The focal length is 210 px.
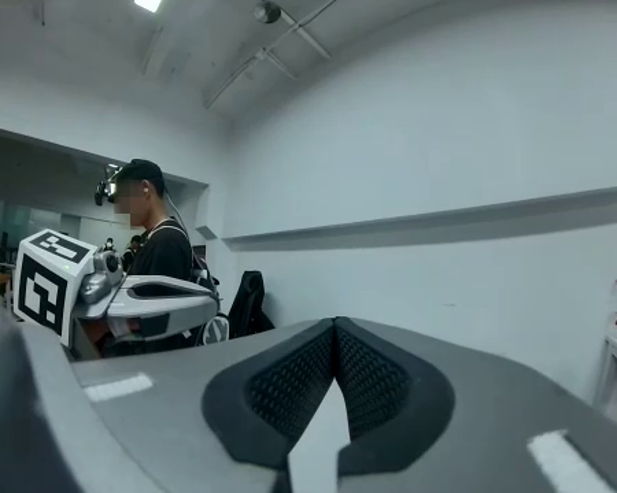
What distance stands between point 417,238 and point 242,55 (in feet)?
8.07

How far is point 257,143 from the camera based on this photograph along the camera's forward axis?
2.10 metres

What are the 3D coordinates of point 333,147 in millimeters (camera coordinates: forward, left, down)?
(1381, -172, -719)

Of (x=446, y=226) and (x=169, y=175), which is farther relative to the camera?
(x=169, y=175)

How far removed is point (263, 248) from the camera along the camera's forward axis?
211.4 centimetres

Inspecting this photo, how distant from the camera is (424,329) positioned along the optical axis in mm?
1060

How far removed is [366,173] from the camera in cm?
119.3

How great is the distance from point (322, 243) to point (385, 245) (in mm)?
515

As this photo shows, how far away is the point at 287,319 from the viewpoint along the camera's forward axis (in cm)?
184.0

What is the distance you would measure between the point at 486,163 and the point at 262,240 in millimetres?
1957

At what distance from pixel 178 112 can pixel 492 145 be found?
3134mm

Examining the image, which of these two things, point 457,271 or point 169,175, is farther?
point 169,175

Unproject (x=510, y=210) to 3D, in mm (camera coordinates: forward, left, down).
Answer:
(754, -1026, -157)

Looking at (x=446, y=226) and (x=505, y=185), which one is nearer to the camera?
(x=505, y=185)

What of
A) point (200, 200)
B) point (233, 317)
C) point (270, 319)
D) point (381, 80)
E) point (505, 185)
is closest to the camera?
point (505, 185)

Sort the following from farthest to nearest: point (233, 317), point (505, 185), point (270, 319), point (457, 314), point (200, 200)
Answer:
point (200, 200) > point (270, 319) > point (233, 317) > point (457, 314) > point (505, 185)

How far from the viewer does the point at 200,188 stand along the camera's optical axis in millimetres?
2709

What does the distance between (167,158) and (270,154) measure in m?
1.35

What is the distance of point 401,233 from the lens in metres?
1.18

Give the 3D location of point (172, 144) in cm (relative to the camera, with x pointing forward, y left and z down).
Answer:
(214.2, 169.3, -117.4)

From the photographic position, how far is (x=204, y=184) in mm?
2504

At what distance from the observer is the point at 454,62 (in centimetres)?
76.4

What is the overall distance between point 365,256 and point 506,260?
2.741 ft
